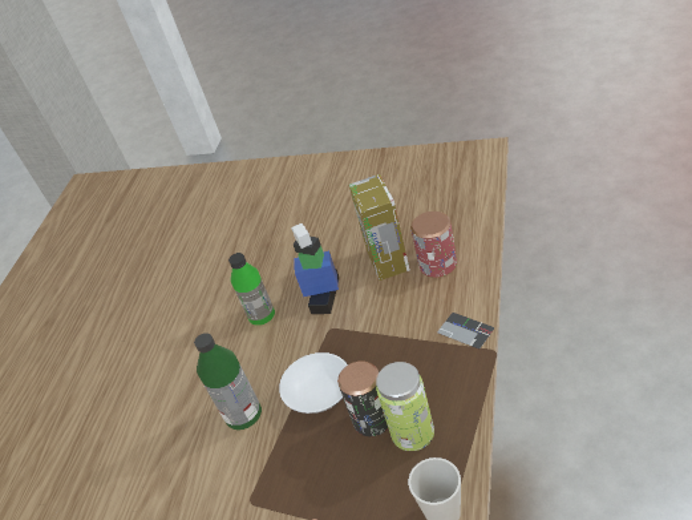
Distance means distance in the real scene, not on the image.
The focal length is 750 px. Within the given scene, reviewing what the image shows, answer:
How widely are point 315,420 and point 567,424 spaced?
94.1cm

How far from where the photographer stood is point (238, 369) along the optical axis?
47.58 inches

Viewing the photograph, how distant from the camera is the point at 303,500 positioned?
3.770 feet

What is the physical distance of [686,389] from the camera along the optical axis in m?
1.943

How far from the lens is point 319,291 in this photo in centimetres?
143.3

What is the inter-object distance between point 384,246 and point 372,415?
366mm

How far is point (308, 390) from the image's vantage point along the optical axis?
1.300 metres

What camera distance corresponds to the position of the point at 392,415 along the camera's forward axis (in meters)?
1.108

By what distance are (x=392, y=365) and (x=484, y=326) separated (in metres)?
0.274

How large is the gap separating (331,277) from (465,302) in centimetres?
25.3

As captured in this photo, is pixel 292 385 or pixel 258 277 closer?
pixel 292 385

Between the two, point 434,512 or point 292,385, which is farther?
point 292,385

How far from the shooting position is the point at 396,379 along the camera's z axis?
1.093 metres

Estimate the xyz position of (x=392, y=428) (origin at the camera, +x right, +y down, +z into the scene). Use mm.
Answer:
(71, 260, 1141)

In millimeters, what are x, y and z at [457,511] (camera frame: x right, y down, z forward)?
(158, 355, 1047)

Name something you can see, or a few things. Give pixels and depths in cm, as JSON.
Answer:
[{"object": "bowl", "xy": [312, 383], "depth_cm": 130.9}, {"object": "cup", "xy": [436, 488], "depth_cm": 108.6}, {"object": "card", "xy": [465, 330], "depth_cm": 132.5}, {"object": "jar", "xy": [405, 406], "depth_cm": 108.5}]

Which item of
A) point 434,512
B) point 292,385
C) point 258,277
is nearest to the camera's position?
point 434,512

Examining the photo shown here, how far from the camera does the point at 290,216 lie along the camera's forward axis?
167.8 centimetres
